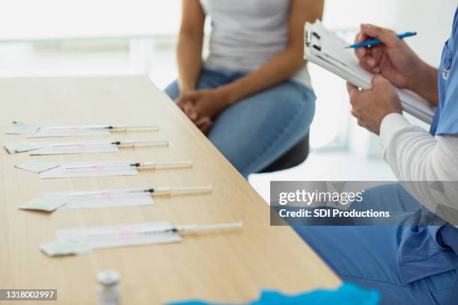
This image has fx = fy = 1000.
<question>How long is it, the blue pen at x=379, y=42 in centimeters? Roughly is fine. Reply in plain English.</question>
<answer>Around 14cm long.</answer>
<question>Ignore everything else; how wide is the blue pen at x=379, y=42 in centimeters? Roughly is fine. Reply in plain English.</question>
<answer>About 1cm, judging by the image.</answer>
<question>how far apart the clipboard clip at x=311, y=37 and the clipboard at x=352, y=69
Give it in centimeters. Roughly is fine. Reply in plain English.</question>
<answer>10cm</answer>
